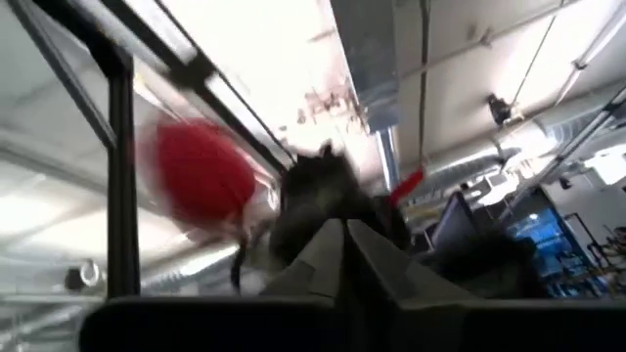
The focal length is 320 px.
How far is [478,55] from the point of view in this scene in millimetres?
2898

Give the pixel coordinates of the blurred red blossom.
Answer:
[201,176]

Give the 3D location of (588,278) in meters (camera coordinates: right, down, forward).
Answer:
(3.678, 1.376, 4.206)

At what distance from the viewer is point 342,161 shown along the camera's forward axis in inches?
10.29

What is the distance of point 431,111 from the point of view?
134.62 inches

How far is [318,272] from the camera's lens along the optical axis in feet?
0.220

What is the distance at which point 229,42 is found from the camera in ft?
7.287

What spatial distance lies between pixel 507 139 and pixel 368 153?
200.6 centimetres

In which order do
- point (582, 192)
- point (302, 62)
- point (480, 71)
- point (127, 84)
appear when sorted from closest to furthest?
1. point (127, 84)
2. point (302, 62)
3. point (480, 71)
4. point (582, 192)

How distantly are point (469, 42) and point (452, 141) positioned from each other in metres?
1.531

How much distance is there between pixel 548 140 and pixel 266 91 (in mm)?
3776

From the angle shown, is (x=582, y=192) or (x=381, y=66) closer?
(x=381, y=66)

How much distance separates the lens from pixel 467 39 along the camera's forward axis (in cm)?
269.1

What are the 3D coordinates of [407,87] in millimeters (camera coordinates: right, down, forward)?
(871, -840, 2984)

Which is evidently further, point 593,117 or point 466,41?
point 593,117

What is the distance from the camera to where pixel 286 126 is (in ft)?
10.094

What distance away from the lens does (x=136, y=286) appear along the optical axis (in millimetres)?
464

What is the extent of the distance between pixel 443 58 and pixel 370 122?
2.868 ft
